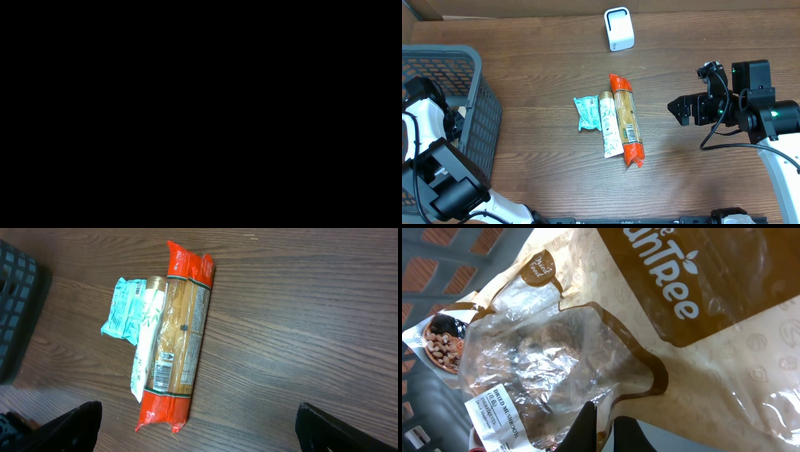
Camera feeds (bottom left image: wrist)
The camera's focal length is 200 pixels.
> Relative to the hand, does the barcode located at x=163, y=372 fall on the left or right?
The barcode located at x=163, y=372? left.
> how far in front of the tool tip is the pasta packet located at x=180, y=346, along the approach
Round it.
21 cm in the pointing direction.
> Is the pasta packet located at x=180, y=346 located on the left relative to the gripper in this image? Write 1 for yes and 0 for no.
1
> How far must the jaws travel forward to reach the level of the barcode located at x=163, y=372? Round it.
The barcode located at x=163, y=372 is 18 cm ahead.
